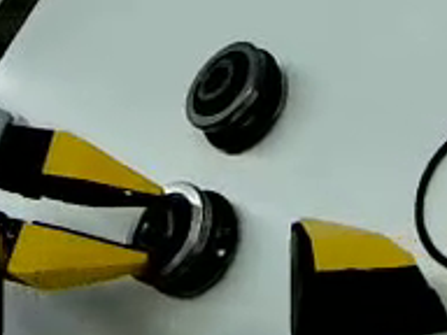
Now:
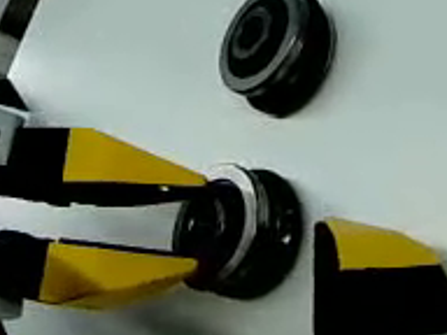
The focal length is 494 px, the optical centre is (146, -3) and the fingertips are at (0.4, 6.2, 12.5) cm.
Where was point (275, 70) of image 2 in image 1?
[232, 113]
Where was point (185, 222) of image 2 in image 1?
[140, 223]
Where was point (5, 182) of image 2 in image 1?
out of view
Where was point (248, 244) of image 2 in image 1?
[188, 251]
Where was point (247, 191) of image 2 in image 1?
[197, 207]
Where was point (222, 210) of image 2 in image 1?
[172, 219]
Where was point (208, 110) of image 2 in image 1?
[170, 138]
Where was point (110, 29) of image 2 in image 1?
[89, 57]
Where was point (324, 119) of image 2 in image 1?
[267, 160]
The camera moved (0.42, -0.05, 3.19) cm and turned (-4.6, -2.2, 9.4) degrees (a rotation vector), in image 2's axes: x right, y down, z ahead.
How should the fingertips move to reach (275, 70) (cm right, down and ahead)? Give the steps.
Match in image 1: (232, 113)
Lens distortion: small
With the camera's turn undone = (232, 113) rotated by (4.6, 2.2, -9.4) degrees = (265, 56)
Disparity in y = 56 - 70 = -14 px
Pixels from centre = 56 - (-3) = 59 px
Depth = (focal length · move down - pixels from centre · move ahead) / disparity = (494 · (-0.05) - 59 · 3.19) / (-14) = (-24.7 - 188.21) / (-14) = -212.91 / (-14) = 15.2 cm
Right of the camera = (x - centre x) · depth / focal length = (275 - 146) · 15.2 / 494 = 4.0 cm
Down from the camera = (y - centre y) · depth / focal length = (70 - (-3)) · 15.2 / 494 = 2.2 cm
From the fingertips = (right, down, depth) - fingertips = (4.0, 2.2, 15.2) - (0.4, 6.2, 12.5) = (3.6, -4.0, 2.7) cm
Between the fingers? no
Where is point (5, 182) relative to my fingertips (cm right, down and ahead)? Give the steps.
Match in image 1: out of view, so can't triangulate
Depth by eye ≈ 15.9 cm
Right of the camera ≈ -4.9 cm
Down from the camera ≈ 6.5 cm
From the fingertips = (right, down, depth) - fingertips = (-4.9, 6.5, 15.9) - (0.4, 6.2, 12.5) = (-5.3, 0.3, 3.4) cm
Between the fingers? no
